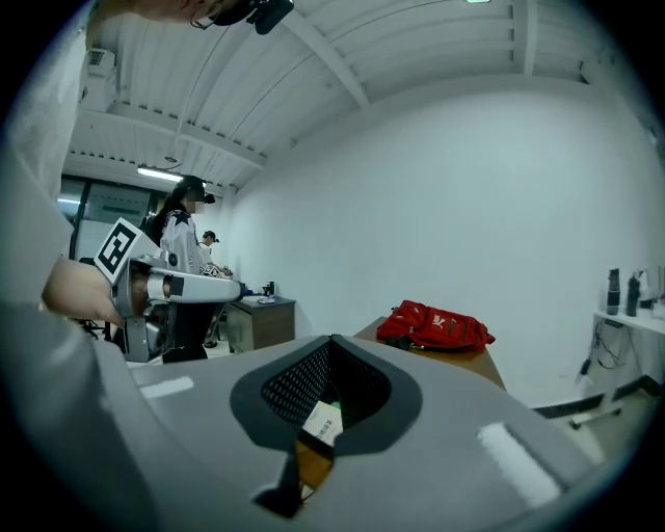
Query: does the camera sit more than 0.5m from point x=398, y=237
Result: yes
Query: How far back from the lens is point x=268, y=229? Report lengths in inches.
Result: Maybe 78.9in.
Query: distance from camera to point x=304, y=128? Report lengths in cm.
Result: It's roughly 166.8cm from the lens.
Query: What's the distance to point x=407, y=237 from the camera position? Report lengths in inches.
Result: 38.2in, roughly.
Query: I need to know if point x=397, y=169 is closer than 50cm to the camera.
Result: no
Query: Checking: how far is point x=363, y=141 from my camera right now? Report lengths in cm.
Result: 119.8cm, roughly.
